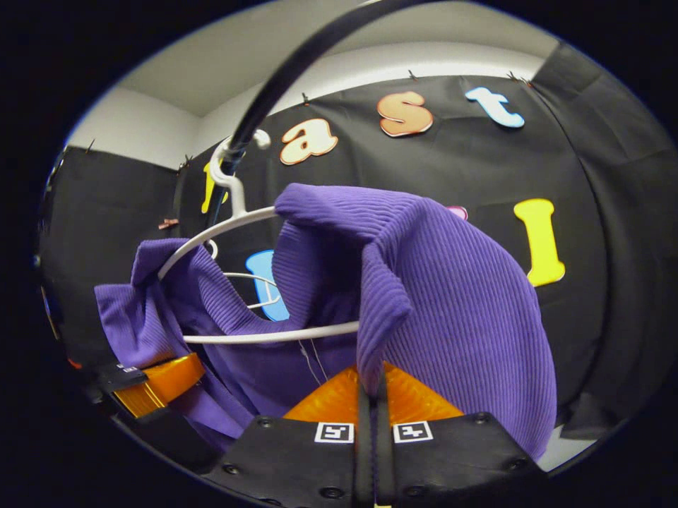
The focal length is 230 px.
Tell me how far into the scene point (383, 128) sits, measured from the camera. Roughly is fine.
around 69 cm
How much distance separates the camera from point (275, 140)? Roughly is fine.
around 83 cm
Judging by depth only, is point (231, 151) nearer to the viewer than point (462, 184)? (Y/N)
Y
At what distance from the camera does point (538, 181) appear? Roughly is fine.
around 49 cm
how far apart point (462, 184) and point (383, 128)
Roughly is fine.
around 37 cm
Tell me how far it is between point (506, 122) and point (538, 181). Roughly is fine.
around 31 cm
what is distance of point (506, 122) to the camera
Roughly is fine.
around 54 cm
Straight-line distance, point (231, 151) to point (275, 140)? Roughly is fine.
around 83 cm
